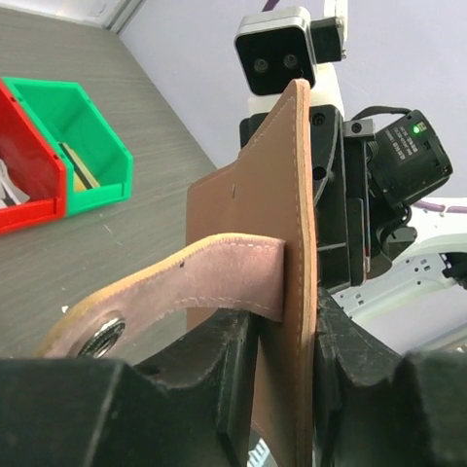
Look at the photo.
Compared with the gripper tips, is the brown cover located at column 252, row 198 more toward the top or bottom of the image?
top
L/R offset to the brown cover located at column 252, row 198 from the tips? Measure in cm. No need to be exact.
left 1 cm
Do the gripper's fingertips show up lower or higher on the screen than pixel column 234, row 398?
higher
